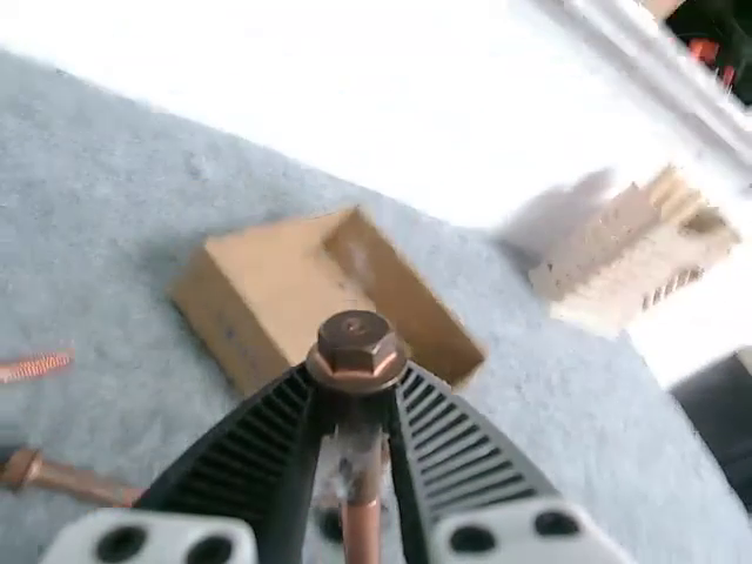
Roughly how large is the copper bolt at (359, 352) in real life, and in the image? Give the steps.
Real size ≈ 2.0 cm
Edge pixels: (318, 339), (405, 368)
Apparent size = √((405 - 318)² + (368 - 339)²) = 92 px
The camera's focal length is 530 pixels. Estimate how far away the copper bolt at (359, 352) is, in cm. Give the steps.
Depth = focal length × real size / apparent size = 530 × 2.0 / 92 = 11.5 cm
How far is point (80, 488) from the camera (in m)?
0.220
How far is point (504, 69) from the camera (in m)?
0.487
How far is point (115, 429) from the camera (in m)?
0.251
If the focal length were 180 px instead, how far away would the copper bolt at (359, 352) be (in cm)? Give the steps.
Depth = focal length × real size / apparent size = 180 × 2.0 / 92 = 3.9 cm
